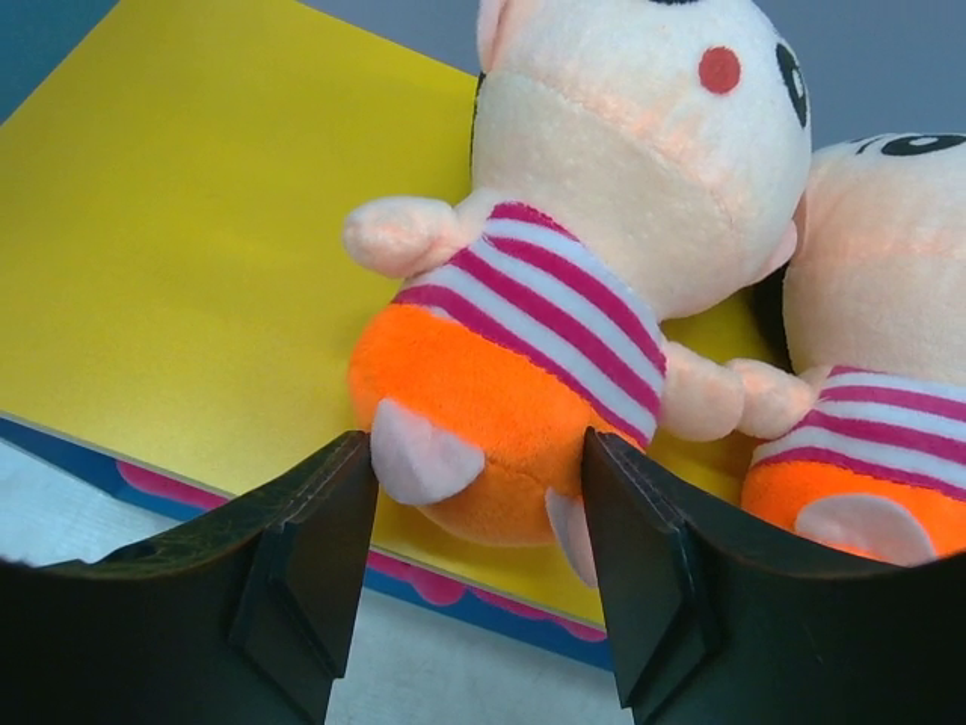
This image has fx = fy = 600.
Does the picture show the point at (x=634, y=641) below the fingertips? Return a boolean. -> true
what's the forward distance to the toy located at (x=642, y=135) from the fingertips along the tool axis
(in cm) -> 4.9 cm
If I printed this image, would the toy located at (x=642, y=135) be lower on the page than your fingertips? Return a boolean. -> false
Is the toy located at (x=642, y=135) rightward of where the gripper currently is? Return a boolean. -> true
